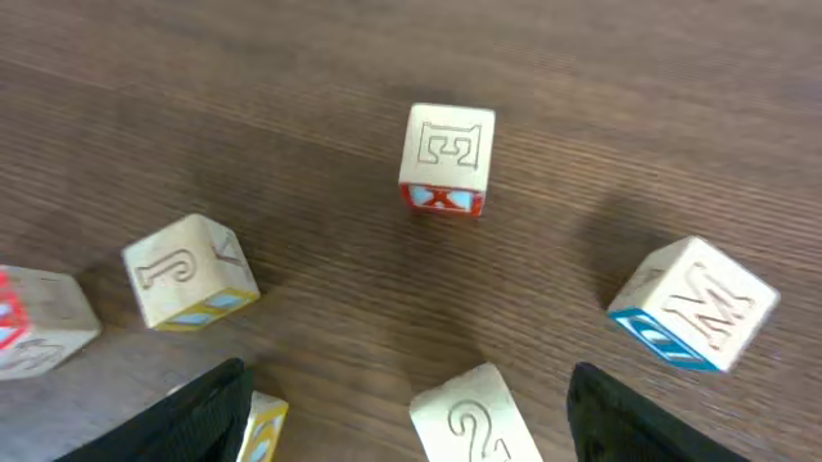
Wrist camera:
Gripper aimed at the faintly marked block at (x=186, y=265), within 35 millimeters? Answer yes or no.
no
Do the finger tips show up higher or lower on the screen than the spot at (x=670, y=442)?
The finger tips are higher in the 2D image.
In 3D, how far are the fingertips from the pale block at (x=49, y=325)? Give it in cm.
14.2 centimeters in a straight line.
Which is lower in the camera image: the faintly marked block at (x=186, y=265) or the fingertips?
In the camera image, the fingertips appear lower than the faintly marked block at (x=186, y=265).
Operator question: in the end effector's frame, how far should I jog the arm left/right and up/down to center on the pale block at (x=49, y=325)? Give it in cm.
The gripper should go 13.1 centimeters to the left and 2.3 centimeters down.
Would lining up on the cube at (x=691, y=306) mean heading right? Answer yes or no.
yes
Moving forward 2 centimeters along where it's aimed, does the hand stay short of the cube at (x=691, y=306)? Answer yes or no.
yes
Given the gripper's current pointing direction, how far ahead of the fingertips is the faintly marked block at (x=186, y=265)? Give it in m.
0.053 meters ahead.
